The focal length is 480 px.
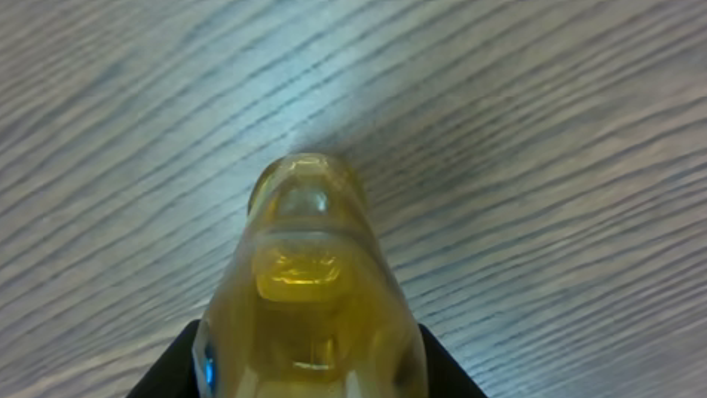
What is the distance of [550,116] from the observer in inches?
8.67

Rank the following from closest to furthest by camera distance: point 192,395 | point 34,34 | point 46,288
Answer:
point 192,395 < point 34,34 < point 46,288

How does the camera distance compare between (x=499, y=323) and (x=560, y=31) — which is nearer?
(x=560, y=31)

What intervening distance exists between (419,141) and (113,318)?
174 mm

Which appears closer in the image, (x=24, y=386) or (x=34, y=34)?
(x=34, y=34)

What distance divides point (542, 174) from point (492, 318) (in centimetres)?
7.3

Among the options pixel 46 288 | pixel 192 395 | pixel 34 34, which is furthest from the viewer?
pixel 46 288

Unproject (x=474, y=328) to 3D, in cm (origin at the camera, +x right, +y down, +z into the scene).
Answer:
(5.8, 6.2, 23.9)

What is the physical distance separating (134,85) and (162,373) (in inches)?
7.05

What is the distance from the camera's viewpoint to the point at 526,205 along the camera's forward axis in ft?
0.75

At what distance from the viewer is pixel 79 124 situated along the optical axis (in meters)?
0.22

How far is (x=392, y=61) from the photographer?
0.21 m

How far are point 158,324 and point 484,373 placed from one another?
16.3 centimetres

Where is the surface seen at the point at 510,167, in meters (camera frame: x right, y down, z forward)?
(0.071, -0.015, 0.225)

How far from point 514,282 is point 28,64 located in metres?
0.25

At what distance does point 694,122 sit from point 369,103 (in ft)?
0.48

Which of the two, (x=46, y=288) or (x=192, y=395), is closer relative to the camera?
(x=192, y=395)

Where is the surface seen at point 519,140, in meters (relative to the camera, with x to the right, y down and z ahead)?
(0.075, -0.027, 0.222)

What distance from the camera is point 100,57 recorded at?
0.696ft

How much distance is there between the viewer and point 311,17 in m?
0.21

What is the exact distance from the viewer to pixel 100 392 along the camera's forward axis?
245mm

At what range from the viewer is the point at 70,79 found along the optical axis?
0.21m

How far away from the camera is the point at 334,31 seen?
212 mm
